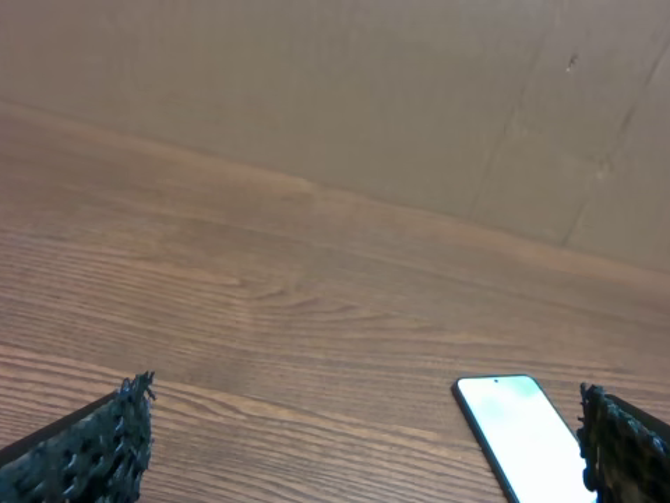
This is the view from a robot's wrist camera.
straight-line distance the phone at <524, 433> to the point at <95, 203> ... 43.2 centimeters
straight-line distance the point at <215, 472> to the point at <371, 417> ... 10.5 centimeters
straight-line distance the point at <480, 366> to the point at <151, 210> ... 35.0 centimeters
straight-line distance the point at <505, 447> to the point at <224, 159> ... 48.6 centimeters
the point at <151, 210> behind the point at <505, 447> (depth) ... 17.5 centimeters
